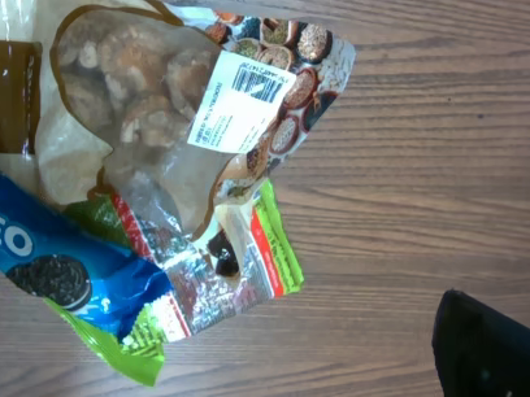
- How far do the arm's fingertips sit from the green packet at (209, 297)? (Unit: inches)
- roughly 7.9 in
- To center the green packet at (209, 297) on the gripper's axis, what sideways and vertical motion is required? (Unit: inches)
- The in-plane displacement from the gripper axis to the green packet at (209, 297) amounts to 0.1 in to the right and 5.4 in down.
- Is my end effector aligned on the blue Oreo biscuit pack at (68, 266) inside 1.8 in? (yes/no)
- no
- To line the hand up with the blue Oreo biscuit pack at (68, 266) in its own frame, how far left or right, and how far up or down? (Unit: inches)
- You'd move 3.0 in to the left and 3.0 in down.
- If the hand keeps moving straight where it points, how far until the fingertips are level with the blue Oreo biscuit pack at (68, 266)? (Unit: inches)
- That'd be 4.3 in.
